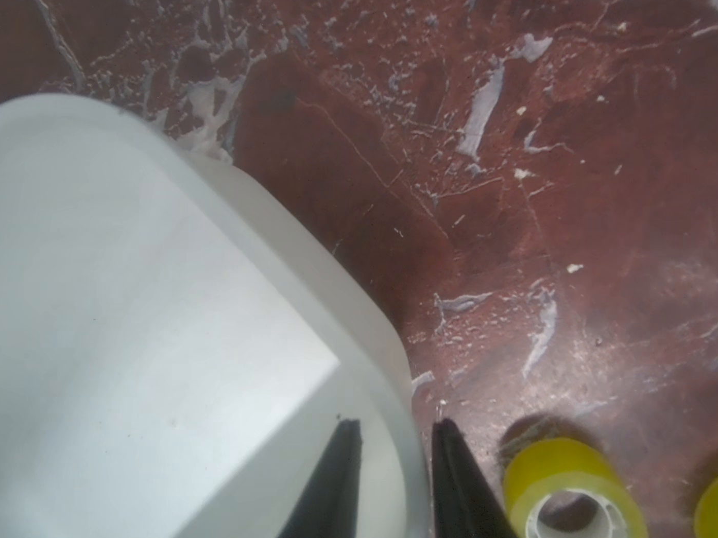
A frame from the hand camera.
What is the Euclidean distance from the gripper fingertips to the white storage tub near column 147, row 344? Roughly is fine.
approx. 13 cm

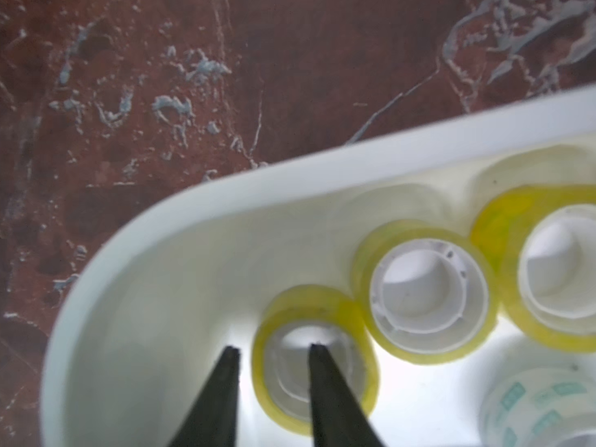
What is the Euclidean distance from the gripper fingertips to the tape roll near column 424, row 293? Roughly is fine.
approx. 6 cm

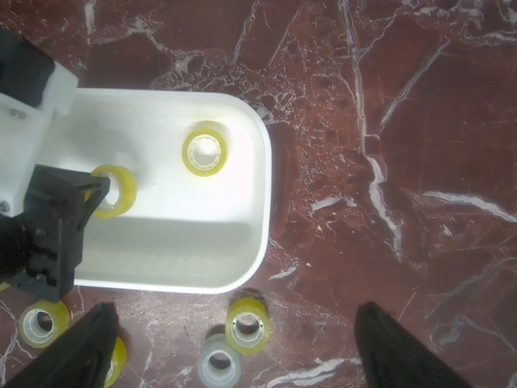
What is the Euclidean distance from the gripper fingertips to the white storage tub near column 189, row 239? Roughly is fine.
approx. 20 cm

